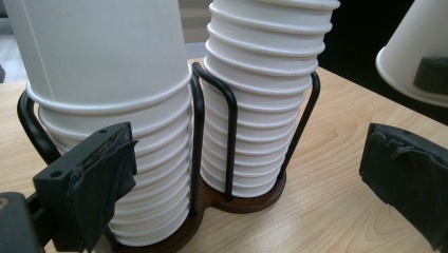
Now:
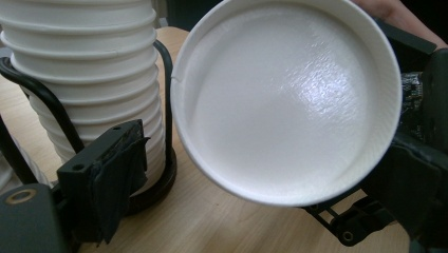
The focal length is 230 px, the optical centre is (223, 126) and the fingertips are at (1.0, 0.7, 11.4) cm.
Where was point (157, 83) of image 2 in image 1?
[299, 108]
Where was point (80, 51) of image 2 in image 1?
[271, 67]
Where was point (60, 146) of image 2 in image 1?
[214, 140]
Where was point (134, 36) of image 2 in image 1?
[308, 62]
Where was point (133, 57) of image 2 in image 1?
[299, 79]
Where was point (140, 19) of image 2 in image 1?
[316, 49]
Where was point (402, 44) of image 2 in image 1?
out of view
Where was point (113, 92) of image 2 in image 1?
[276, 104]
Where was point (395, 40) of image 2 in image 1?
out of view
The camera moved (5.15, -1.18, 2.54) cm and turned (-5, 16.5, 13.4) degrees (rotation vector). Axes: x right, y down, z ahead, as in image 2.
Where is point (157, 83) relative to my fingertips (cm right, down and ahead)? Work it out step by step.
In image 1: (299, 108)
Lens distortion: small
Without the rotation = (299, 108) rotated by (5, -16.5, -13.4) degrees = (223, 80)
Shift in x = 223 − 157 = 66 px
Pixels from centre = 223 − 223 = 0 px
Depth = (focal length × move right − pixels from centre × move ahead) / shift = (230 × 5.15 − 0 × 2.54) / 66 = (1184.5 − 0) / 66 = 1184.5 / 66 = 17.9 cm
Right of the camera = (x − centre x) × depth / focal length = (157 − 223) × 17.9 / 230 = -5.1 cm
Down from the camera = (y − centre y) × depth / focal length = (83 − 126) × 17.9 / 230 = -3.3 cm
From the fingertips = (right, down, depth) − fingertips = (-5.1, -3.3, 17.9) − (1.0, 0.7, 11.4) = (-6.1, -4.0, 6.5) cm
If I closed now, would that point be between the fingertips? no
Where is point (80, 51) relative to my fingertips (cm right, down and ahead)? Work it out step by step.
In image 1: (271, 67)
Lens distortion: small
Without the rotation = (271, 67) rotated by (5, -16.5, -13.4) degrees = (187, 44)
Shift in x = 187 − 80 = 107 px
Pixels from centre = 187 − 223 = -36 px
Depth = (focal length × move right − pixels from centre × move ahead) / shift = (230 × 5.15 − (-36) × 2.54) / 107 = (1184.5 − (-91.44)) / 107 = 1275.94 / 107 = 11.9 cm
Right of the camera ≈ -7.5 cm
Down from the camera ≈ -4.0 cm
From the fingertips = (right, down, depth) − fingertips = (-7.5, -4.0, 11.9) − (1.0, 0.7, 11.4) = (-8.5, -4.7, 0.5) cm
If I closed now, would that point be between the fingertips? no
